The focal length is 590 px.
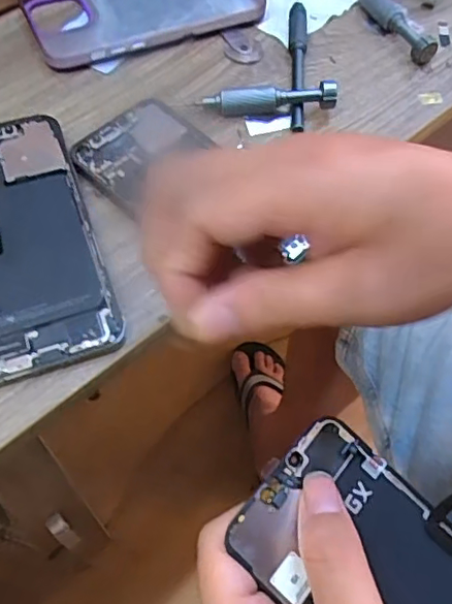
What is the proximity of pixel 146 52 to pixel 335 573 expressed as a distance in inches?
13.23

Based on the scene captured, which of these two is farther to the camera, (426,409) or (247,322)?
(426,409)

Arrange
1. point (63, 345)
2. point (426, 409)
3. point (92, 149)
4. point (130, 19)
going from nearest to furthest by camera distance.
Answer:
point (63, 345) → point (92, 149) → point (130, 19) → point (426, 409)

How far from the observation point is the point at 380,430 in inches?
21.04

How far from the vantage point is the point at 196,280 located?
8.76 inches

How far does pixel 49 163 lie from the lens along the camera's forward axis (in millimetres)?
338

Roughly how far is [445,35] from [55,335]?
352mm

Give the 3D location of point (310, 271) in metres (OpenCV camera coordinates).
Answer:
(0.031, -0.012, 0.220)

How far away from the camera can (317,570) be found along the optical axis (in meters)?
0.220

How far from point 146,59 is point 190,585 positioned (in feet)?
2.698

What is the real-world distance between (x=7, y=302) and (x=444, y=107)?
0.995 feet

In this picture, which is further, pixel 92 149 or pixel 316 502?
pixel 92 149

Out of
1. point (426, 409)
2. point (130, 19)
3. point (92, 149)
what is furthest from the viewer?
point (426, 409)

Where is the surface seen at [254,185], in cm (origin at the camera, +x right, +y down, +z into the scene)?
(1.0, -4.2, 21.2)

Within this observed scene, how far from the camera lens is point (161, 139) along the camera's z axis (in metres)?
0.355

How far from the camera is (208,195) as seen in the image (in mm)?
215

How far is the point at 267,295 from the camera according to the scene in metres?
0.221

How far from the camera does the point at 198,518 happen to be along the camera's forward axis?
0.961 m

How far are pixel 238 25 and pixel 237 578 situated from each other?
35.4cm

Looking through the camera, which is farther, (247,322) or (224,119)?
(224,119)

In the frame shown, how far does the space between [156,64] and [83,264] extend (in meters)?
0.169

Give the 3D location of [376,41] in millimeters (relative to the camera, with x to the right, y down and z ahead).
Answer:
(105, -183, 413)

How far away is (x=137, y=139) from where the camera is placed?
0.357m
